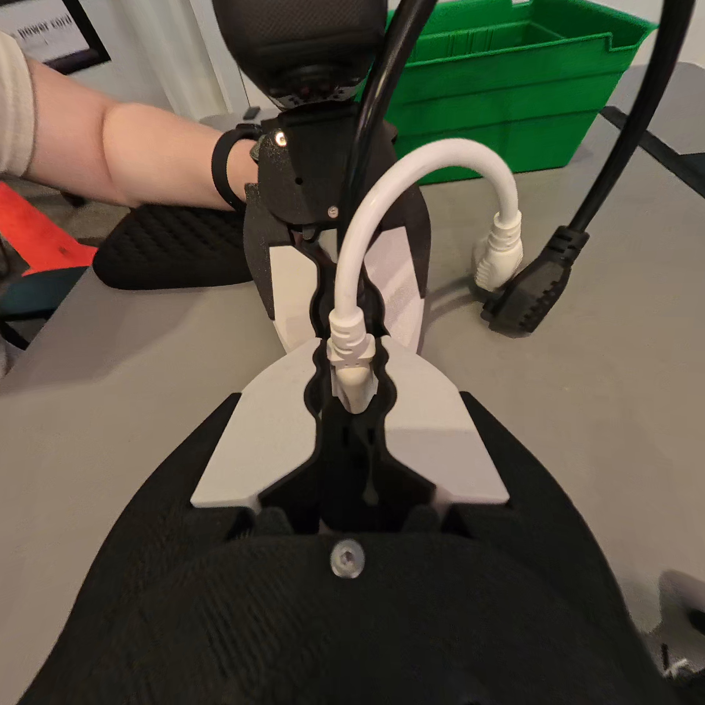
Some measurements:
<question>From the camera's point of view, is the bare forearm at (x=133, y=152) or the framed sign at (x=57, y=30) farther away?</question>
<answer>the framed sign</answer>
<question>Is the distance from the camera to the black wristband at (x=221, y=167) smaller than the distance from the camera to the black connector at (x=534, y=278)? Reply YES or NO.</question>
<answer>NO</answer>
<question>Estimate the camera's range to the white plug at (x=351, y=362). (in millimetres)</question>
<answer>131 mm</answer>
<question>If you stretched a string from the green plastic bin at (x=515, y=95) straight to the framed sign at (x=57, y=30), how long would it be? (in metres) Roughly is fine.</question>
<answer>0.82 m</answer>
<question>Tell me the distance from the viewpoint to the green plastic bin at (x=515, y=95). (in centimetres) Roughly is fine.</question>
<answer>25 cm</answer>
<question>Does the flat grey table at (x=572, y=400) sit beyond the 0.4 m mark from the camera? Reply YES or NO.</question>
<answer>NO</answer>
